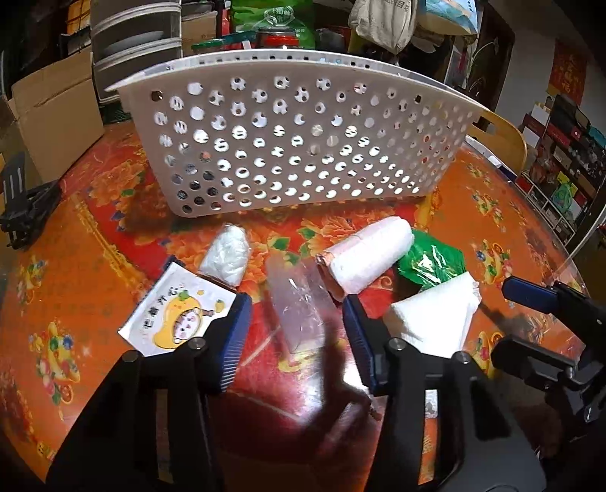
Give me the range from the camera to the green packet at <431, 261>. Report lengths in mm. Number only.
170

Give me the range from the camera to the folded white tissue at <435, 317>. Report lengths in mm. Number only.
110

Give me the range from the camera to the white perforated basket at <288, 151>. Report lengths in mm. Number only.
161

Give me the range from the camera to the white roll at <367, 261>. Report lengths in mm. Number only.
151

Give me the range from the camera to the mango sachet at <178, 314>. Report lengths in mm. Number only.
140

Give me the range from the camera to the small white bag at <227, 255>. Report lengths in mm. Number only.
154

